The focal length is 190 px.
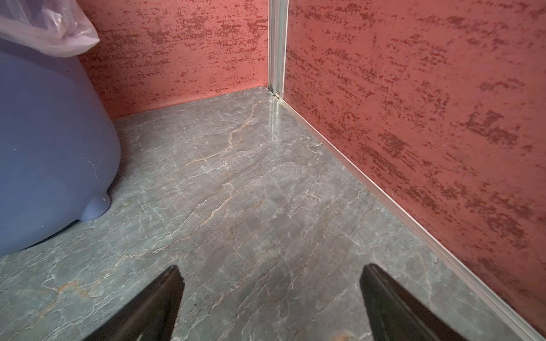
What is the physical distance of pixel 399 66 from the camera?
246 millimetres

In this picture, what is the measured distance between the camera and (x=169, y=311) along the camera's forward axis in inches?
3.35

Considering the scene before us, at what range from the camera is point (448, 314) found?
17.5 cm

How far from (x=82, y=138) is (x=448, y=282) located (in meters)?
0.40

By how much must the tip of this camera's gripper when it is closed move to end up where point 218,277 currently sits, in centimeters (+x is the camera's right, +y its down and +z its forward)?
(-5.2, 5.3, 9.8)

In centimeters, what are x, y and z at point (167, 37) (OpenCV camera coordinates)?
(-19.5, -23.3, 36.7)

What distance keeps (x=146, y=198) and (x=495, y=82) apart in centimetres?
39.6

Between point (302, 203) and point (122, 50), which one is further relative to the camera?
point (122, 50)

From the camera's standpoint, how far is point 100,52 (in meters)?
0.34

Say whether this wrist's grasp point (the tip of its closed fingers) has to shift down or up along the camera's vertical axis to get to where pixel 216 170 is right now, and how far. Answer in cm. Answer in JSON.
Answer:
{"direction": "up", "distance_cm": 4.7}

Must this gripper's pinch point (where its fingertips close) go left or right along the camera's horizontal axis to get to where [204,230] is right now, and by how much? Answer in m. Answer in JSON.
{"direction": "left", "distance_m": 0.077}

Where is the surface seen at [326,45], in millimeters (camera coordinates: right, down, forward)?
(103, -207, 347)

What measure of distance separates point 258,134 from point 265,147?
3.8cm

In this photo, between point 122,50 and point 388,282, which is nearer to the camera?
point 388,282

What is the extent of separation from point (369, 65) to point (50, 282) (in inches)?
17.66

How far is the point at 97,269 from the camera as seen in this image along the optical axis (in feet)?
0.64

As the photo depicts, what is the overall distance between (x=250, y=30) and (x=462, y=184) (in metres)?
0.45

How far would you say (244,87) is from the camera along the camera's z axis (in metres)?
0.51

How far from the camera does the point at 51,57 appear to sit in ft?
0.51

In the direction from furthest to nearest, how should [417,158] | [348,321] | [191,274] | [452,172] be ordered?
[417,158] > [452,172] > [191,274] > [348,321]

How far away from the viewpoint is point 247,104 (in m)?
0.43

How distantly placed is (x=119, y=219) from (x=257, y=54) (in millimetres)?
424

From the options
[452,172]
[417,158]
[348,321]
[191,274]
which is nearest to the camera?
[348,321]

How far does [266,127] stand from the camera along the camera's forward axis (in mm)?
372

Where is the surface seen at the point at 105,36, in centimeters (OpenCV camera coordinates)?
(-28.1, -21.0, 32.8)

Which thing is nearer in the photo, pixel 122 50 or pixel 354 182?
pixel 354 182

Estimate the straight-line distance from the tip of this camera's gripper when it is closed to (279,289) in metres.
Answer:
0.11
